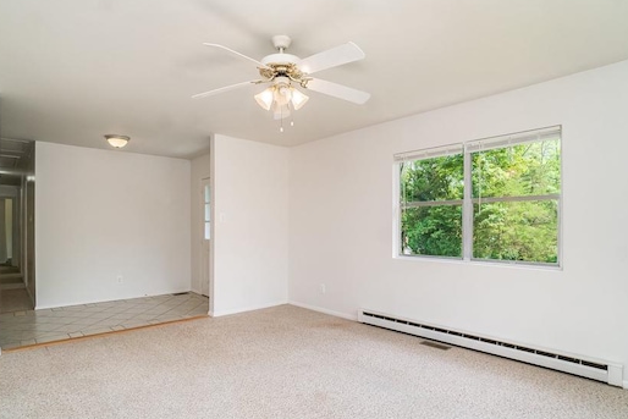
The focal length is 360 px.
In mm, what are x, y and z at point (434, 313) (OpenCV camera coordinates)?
(1264, 1104, 3857)

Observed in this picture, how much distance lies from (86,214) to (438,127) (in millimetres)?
5209

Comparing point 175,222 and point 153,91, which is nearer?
point 153,91

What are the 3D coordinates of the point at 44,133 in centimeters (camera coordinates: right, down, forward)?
(-359, -101, 467)

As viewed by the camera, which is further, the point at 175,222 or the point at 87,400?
the point at 175,222

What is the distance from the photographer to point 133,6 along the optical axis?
2.00 meters

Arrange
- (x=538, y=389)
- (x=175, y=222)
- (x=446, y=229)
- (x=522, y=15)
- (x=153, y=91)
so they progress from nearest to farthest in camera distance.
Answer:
(x=522, y=15) < (x=538, y=389) < (x=153, y=91) < (x=446, y=229) < (x=175, y=222)

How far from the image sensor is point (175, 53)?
2.54 meters

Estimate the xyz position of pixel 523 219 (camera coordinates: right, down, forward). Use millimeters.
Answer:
(1894, 96, 3398)

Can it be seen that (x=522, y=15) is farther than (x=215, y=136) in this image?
No

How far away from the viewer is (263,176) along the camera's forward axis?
17.6 ft

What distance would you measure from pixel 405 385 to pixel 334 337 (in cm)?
124

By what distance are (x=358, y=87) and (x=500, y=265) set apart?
82.5 inches

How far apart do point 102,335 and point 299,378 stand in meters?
2.44

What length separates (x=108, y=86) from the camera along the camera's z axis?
3.10 metres

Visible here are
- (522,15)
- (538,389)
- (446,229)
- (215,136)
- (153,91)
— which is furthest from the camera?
(215,136)

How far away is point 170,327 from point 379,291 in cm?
252

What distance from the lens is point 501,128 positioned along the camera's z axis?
137 inches

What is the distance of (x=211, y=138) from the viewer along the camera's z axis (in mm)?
4833

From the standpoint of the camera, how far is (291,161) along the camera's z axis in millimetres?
5660

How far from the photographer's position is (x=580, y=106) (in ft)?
9.98

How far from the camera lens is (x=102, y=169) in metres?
5.70

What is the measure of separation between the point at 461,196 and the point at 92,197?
532 cm
